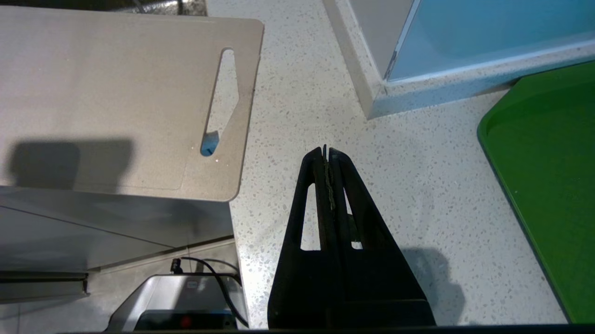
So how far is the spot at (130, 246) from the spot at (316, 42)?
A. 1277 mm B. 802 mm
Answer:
B.
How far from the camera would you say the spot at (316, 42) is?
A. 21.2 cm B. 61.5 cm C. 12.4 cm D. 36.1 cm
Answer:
D.
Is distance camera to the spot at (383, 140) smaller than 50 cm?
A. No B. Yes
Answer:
B.
